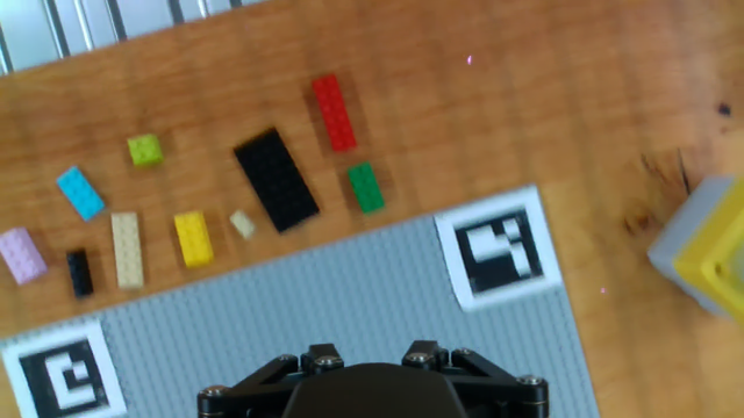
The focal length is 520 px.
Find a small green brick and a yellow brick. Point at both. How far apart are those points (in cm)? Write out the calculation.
Small green brick: at (145, 151), depth: about 34.2 cm
Yellow brick: at (190, 221), depth: about 34.6 cm
Gap across the image: about 5.3 cm
Depth gap = 34.6 - 34.2 = 0.4 cm
Straight-line distance = sqrt(gap across the image^2 + depth gap^2) = sqrt(5.3^2 + 0.4^2) = 5.3 cm
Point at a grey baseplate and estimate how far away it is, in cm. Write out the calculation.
Position in the image: (357, 295)
Opposite edges: (80, 317), (572, 317)
Size in the image = 572 - 80 = 492 px
True size: about 33.5 cm
Distance from the camera = focal length * true size / size in the image = 520 * 33.5 / 492 = 35.4 cm
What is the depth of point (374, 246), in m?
0.36
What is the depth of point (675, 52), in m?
0.35
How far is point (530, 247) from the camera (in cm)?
35.5
